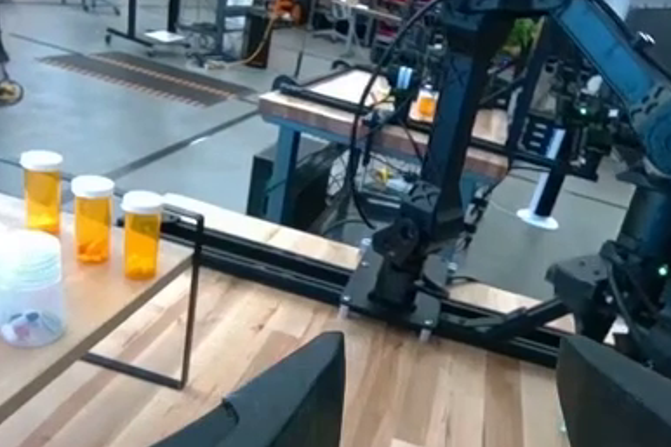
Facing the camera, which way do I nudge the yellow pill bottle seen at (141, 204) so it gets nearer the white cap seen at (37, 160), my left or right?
right
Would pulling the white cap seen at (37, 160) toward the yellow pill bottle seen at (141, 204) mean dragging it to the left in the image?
no
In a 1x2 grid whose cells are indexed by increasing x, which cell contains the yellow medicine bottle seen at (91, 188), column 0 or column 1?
column 0
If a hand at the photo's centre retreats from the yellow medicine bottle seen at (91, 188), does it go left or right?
right
